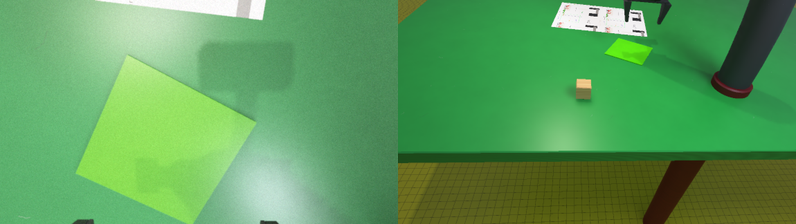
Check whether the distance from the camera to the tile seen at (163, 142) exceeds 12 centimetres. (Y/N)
Y
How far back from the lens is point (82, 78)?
It's about 18.1 centimetres away.
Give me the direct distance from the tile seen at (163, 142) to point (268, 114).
My estimate is 8.3 centimetres.
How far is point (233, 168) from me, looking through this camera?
Roughly 19.9 centimetres.
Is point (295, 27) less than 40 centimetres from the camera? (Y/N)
Y
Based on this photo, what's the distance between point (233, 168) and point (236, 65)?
~8.2 centimetres
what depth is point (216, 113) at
Somewhere near 18.4 centimetres.
